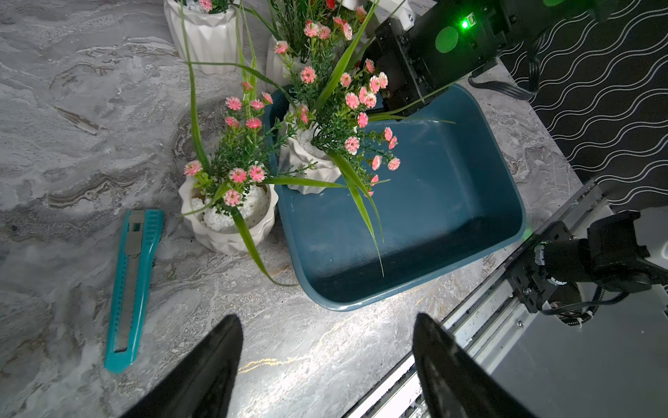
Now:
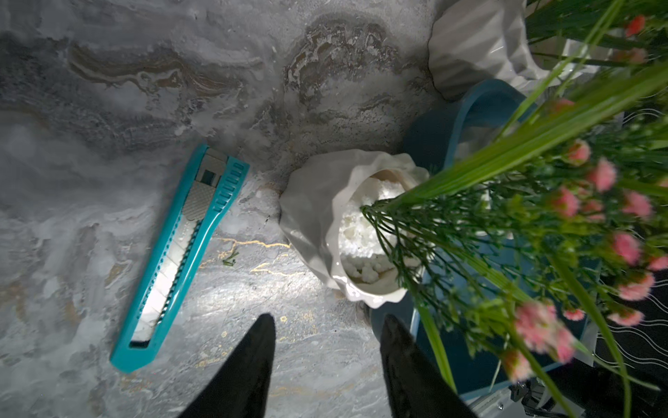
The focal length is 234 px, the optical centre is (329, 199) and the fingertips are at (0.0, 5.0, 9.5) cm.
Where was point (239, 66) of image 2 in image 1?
[142, 162]
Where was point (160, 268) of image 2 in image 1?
[123, 294]
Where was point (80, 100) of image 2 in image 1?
[57, 220]
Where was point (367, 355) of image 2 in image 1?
[324, 314]
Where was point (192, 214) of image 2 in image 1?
[132, 252]
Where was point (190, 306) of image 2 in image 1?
[154, 316]
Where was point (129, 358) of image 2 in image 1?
[116, 362]
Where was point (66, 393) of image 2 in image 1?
[83, 403]
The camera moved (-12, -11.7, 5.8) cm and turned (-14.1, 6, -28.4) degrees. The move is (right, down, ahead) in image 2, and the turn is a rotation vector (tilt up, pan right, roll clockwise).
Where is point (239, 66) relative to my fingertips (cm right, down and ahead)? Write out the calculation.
In image 1: (142, 162)
Lens distortion: small
Without the rotation = (142, 162) rotated by (14.1, -6, 28.4) degrees = (136, -21)
Shift in x = 136 - 239 = -103 px
Pixels from centre = 136 - 329 = -193 px
Depth = (focal length × move right - pixels from centre × move ahead) / shift = (234 × (-12) - (-193) × 5.8) / (-103) = (-2808 - (-1119.4)) / (-103) = -1688.6 / (-103) = 16.4 cm
Right of the camera ≈ -6.4 cm
Down from the camera ≈ -8.7 cm
From the fingertips = (right, down, depth) - fingertips = (-6.4, -8.7, 16.4) - (0.0, 5.0, 9.5) = (-6.4, -13.7, 6.9) cm
Between the fingers? no
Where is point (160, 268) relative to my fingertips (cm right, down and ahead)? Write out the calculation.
In image 1: (123, 294)
Lens distortion: small
Without the rotation = (123, 294) rotated by (14.1, -6, 28.4) degrees = (70, 118)
Shift in y = 118 - 268 = -150 px
Pixels from centre = 118 - 199 = -81 px
Depth = (focal length × move down - pixels from centre × move ahead) / shift = (234 × (-11.7) - (-81) × 5.8) / (-150) = (-2737.8 - (-469.8)) / (-150) = -2268 / (-150) = 15.1 cm
Right of the camera ≈ -10.9 cm
Down from the camera ≈ 4.2 cm
From the fingertips = (right, down, depth) - fingertips = (-10.9, 4.2, 15.1) - (0.0, 5.0, 9.5) = (-10.9, -0.8, 5.6) cm
Between the fingers? no
